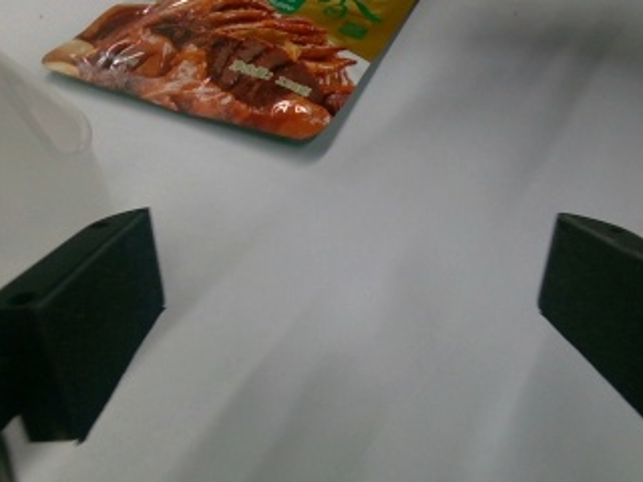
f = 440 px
<question>Can you tell how far point (201, 330) is from the camera?
A: 8.6 cm B: 14.8 cm C: 25.6 cm D: 44.0 cm</question>
<answer>B</answer>
<question>Tell me the distance from the viewpoint to point (611, 35).
A: 17.9 cm B: 26.1 cm C: 12.4 cm</question>
<answer>B</answer>
<question>Tell me the distance from the viewpoint to point (95, 298).
A: 7.3 cm B: 11.9 cm C: 19.6 cm</question>
<answer>A</answer>
<question>Is point (603, 129) less than 13 cm out from the lens?
A: Yes B: No</question>
<answer>B</answer>
<question>What's the range from the camera to point (613, 334)?
A: 5.3 cm B: 7.7 cm</question>
<answer>B</answer>
<question>Tell me the distance between the camera and point (328, 145).
A: 12.1 cm B: 20.3 cm</question>
<answer>B</answer>
<question>depth of point (543, 197)
A: 18.6 cm B: 11.1 cm C: 6.6 cm D: 31.2 cm</question>
<answer>A</answer>
